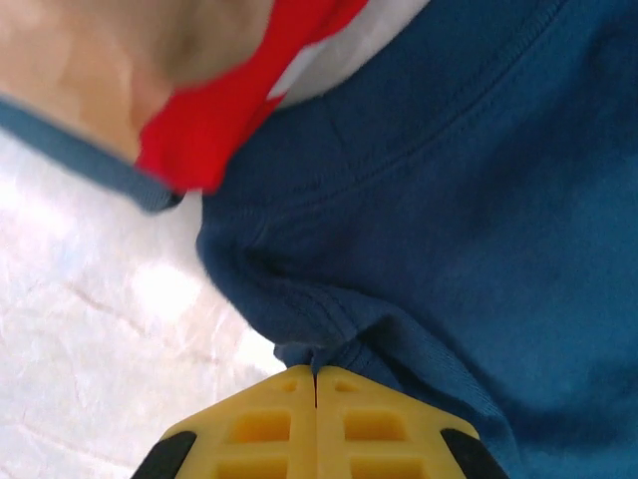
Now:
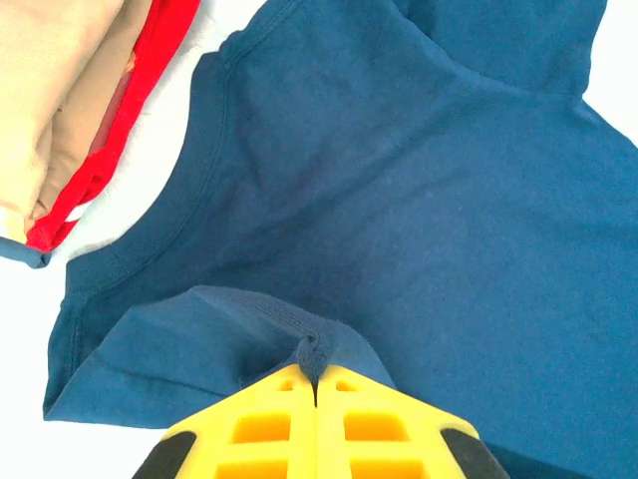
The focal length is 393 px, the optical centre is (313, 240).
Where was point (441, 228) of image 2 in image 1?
out of view
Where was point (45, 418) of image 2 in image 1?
out of view
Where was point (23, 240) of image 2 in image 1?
[130, 154]
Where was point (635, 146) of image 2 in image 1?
out of view
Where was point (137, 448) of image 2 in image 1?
out of view
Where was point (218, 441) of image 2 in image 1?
on the gripper
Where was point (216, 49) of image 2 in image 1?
out of view
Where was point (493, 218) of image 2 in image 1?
out of view
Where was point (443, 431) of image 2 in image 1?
on the gripper
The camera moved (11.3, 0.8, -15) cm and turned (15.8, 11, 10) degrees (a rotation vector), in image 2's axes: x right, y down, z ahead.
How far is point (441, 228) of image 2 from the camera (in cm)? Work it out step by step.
In image 1: out of view, so can't triangulate
Depth by eye ≈ 28.4 cm
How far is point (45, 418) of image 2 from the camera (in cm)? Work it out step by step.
In image 1: out of view, so can't triangulate
Depth by eye ≈ 22.9 cm
